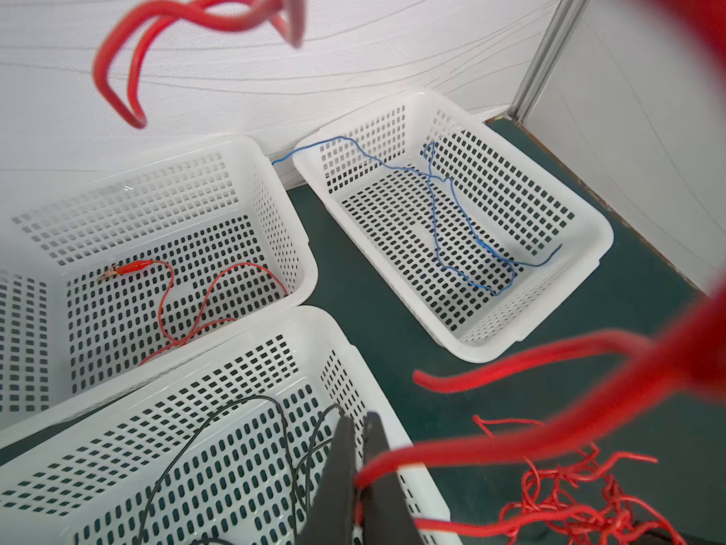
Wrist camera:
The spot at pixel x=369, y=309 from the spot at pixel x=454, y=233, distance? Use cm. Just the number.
17.9
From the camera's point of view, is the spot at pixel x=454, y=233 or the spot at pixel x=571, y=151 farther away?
spot at pixel x=571, y=151
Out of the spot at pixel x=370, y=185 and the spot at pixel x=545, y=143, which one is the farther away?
spot at pixel x=545, y=143
